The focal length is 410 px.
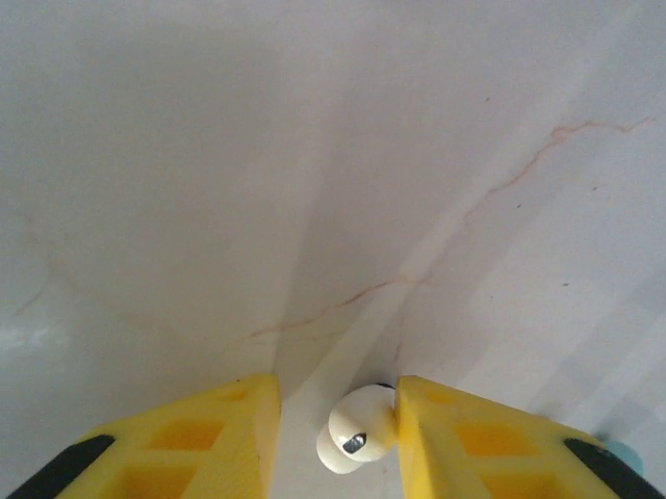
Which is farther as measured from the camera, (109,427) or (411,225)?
(411,225)

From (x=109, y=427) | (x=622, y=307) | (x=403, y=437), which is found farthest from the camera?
(x=622, y=307)

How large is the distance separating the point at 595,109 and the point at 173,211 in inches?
3.81

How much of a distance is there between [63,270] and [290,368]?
1.93 inches

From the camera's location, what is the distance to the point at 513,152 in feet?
0.30

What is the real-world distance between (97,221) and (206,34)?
0.120ft

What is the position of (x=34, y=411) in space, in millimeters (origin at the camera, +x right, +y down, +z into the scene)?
(-56, 31, 77)

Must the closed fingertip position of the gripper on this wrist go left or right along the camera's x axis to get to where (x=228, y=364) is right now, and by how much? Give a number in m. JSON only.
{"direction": "left", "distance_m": 0.023}

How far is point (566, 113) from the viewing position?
0.09 meters

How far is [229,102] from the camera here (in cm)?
7.0

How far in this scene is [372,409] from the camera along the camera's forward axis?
0.09 metres

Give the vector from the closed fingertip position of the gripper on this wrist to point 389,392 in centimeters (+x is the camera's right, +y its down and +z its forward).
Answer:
(1.3, 0.0, 0.3)

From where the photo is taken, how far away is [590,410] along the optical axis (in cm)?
13.4

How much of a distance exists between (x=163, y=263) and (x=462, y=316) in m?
0.07

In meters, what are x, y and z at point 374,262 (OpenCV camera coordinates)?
(0.010, 0.003, 0.090)

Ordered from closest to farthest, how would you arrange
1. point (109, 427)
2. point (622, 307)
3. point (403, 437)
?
1. point (109, 427)
2. point (403, 437)
3. point (622, 307)

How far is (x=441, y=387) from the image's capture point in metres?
0.08

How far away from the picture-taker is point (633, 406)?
0.464 ft

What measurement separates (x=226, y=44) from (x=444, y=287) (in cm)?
7.0

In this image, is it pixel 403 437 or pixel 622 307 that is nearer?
pixel 403 437

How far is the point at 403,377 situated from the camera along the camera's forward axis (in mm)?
88

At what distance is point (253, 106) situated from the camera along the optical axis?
0.07 metres

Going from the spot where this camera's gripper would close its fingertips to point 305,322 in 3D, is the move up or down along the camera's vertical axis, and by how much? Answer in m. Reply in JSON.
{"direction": "up", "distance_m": 0.018}

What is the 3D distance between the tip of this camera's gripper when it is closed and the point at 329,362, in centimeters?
0.8

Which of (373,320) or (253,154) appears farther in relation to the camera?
(373,320)

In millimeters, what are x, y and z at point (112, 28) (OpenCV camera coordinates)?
(-33, -34, 62)

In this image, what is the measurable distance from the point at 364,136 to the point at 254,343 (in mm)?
49
